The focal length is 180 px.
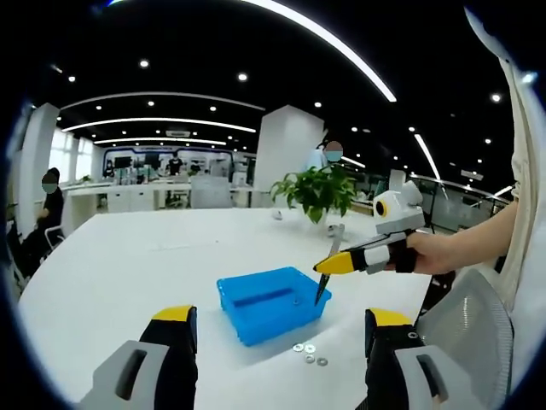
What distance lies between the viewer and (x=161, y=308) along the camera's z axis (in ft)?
0.787

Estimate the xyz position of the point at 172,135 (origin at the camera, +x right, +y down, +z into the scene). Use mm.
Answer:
(-3289, -2569, 4169)

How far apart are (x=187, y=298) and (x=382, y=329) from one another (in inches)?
13.15

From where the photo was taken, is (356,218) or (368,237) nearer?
(368,237)

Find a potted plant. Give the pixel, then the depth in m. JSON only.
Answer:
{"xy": [317, 190], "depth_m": 0.720}

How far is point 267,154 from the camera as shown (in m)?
3.329

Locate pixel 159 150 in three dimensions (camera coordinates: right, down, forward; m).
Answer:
(-3.534, -2.021, 3.940)

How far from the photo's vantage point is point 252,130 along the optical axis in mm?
4645

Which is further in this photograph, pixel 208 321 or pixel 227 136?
pixel 227 136

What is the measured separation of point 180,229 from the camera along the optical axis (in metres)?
0.658

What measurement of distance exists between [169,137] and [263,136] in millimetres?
3104

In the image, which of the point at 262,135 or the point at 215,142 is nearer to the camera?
the point at 262,135

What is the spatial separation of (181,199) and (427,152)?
5953 millimetres

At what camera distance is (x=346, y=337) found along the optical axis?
245 mm

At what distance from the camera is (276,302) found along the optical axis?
1.066 feet

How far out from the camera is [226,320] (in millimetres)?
260

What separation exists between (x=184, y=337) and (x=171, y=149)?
558.3cm

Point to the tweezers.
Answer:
[323, 287]

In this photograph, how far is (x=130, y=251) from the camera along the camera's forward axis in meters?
0.390

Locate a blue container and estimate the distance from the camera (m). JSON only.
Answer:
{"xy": [257, 312], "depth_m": 0.292}
